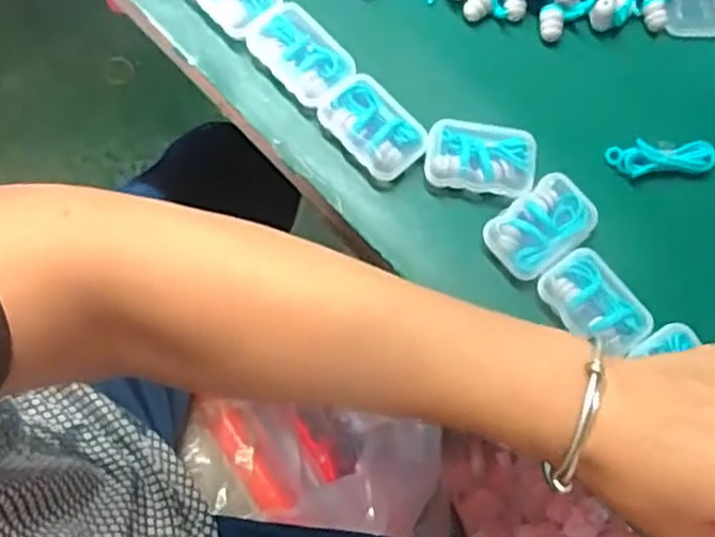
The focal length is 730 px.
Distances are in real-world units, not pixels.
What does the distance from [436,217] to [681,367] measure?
14.8cm

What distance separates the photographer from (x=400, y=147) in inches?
15.12

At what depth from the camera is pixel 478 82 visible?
0.439 m

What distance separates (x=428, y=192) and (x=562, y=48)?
11.9 centimetres

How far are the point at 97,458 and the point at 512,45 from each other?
331 mm

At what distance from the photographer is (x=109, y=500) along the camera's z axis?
0.382 meters

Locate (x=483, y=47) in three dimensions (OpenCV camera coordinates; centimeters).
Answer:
(7.3, -12.6, 43.0)

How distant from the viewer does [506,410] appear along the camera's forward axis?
0.271 meters

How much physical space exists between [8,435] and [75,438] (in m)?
0.056

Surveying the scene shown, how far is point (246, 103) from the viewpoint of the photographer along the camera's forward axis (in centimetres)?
40.3

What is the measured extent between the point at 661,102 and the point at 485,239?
14.5cm

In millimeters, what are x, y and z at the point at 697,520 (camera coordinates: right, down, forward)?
(134, 99, 279)

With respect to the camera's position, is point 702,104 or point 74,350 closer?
point 74,350

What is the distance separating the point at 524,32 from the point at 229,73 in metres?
0.167

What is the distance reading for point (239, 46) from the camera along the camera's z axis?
411 millimetres

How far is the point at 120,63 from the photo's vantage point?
4.080 ft

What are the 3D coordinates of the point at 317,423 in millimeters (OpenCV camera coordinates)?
(-50, 198, 923)

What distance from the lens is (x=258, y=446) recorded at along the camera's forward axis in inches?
23.65

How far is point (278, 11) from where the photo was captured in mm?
401
